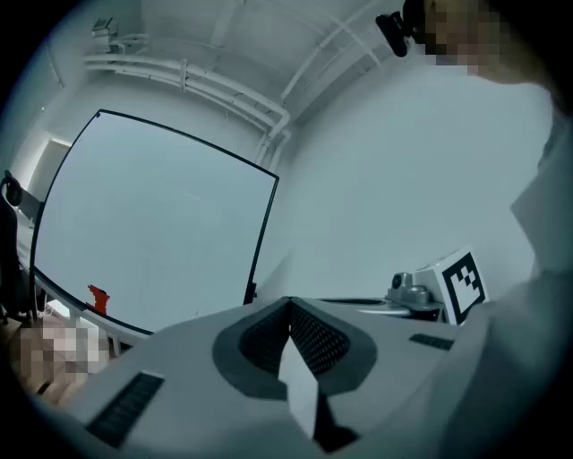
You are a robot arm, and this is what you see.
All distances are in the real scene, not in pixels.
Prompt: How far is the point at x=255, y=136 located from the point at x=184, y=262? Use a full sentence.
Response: The 3D distance between the point at x=255, y=136 and the point at x=184, y=262 comes to 161.4 centimetres.

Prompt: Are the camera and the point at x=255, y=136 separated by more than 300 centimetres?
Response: No

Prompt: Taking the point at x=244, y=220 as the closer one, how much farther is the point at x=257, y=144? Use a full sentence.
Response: The range offset of the point at x=257, y=144 beyond the point at x=244, y=220 is 85.6 centimetres.

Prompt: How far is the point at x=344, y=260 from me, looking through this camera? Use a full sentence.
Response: The camera is separated from the point at x=344, y=260 by 72.6 centimetres.

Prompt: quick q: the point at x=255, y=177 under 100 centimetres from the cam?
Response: Yes

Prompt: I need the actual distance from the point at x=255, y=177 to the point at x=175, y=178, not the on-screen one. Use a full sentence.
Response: As the crow flies, the point at x=255, y=177 to the point at x=175, y=178 is 36.7 centimetres.

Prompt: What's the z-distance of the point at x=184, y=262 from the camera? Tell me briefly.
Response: The camera depth at the point at x=184, y=262 is 45.2 centimetres.

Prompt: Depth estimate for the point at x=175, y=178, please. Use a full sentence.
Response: The point at x=175, y=178 appears at a camera distance of 45.0 centimetres.

